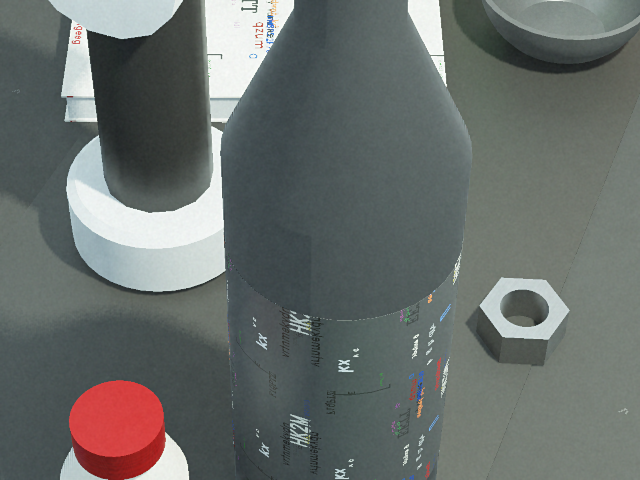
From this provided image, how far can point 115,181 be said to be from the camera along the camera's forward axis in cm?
67.7

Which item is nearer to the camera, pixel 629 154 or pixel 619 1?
pixel 629 154

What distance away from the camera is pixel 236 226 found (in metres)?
0.491

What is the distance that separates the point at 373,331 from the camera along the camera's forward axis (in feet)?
1.636

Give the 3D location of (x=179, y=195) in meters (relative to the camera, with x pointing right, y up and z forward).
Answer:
(-0.058, 0.018, 0.677)

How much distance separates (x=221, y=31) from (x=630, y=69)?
20.0cm

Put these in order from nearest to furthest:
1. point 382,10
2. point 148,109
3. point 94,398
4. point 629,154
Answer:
point 382,10 < point 94,398 < point 148,109 < point 629,154

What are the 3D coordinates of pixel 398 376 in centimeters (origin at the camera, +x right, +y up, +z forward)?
(2.5, -4.4, 52.1)

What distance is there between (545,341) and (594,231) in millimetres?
84

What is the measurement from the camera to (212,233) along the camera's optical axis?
0.678m

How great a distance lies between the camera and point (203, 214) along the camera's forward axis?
68.0cm

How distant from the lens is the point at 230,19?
0.794 m

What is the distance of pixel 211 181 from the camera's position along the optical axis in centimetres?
69.3

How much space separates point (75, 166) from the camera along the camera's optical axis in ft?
2.297

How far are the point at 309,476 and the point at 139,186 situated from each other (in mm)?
169

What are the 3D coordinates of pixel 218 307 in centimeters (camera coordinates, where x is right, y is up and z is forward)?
(-4.3, -2.9, 69.2)

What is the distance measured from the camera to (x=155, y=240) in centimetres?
67.2

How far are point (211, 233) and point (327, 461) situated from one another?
15.9 centimetres

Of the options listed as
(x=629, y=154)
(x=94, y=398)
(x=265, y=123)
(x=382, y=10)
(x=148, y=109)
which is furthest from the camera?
(x=629, y=154)

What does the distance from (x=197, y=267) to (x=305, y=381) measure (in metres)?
0.178

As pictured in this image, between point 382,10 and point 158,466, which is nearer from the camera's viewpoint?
point 382,10

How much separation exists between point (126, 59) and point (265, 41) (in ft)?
0.566
